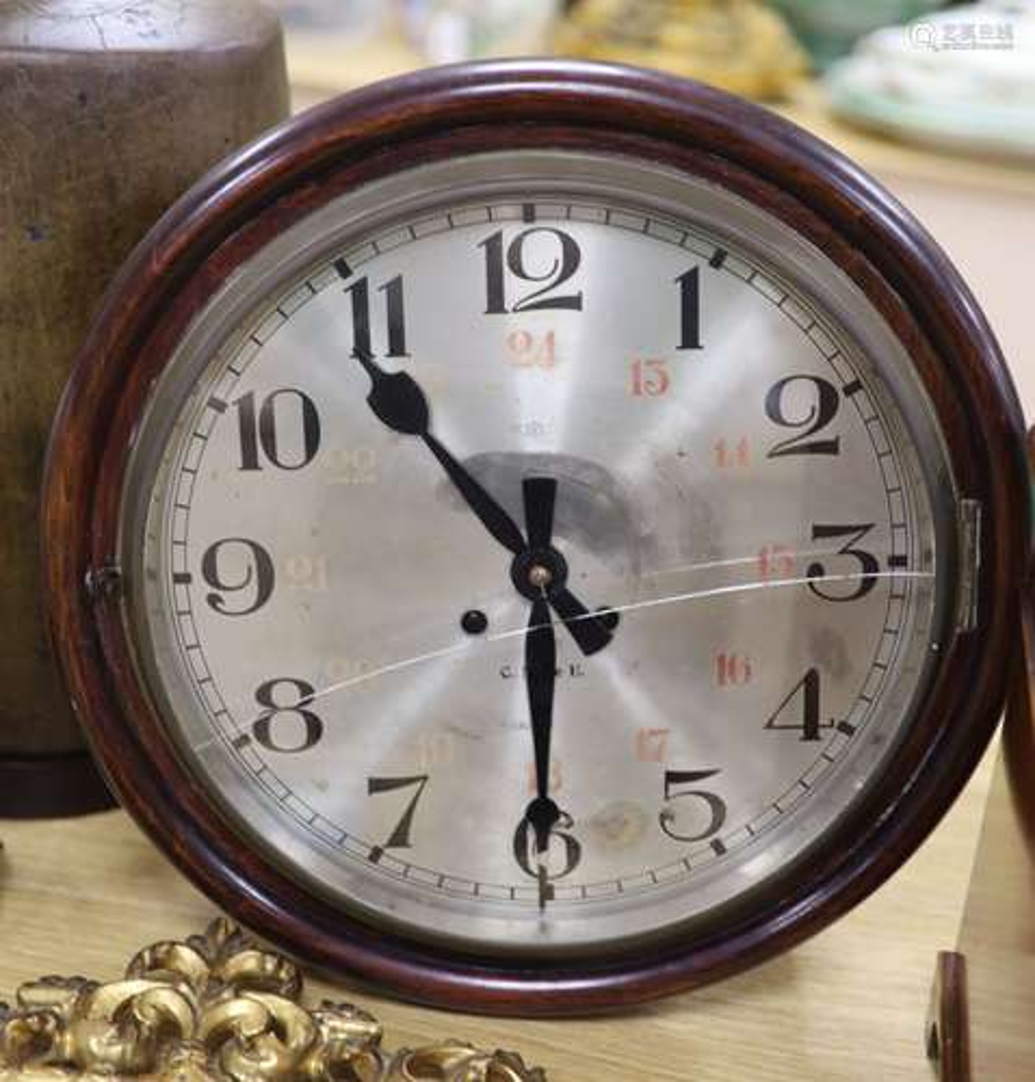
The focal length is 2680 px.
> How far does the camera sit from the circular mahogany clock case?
about 103.4 cm
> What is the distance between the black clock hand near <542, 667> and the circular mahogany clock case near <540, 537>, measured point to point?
about 5.4 cm
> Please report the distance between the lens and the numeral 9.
about 104.6 cm
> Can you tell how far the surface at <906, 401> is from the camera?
about 101.3 cm
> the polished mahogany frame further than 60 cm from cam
yes
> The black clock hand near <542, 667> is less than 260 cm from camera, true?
yes
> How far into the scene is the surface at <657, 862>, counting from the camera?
about 107.2 cm
